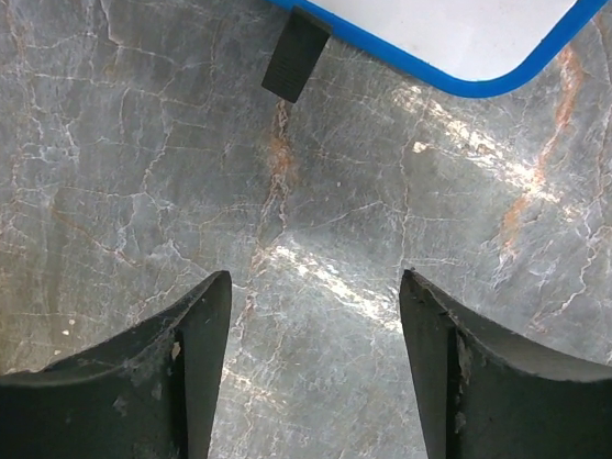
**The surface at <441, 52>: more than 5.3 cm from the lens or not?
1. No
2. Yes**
2

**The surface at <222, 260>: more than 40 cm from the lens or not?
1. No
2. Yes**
1

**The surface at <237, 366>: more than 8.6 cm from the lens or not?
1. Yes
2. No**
1

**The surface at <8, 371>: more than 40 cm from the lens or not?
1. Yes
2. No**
2

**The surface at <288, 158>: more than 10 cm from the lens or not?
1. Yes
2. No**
1

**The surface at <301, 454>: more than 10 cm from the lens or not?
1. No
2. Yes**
2

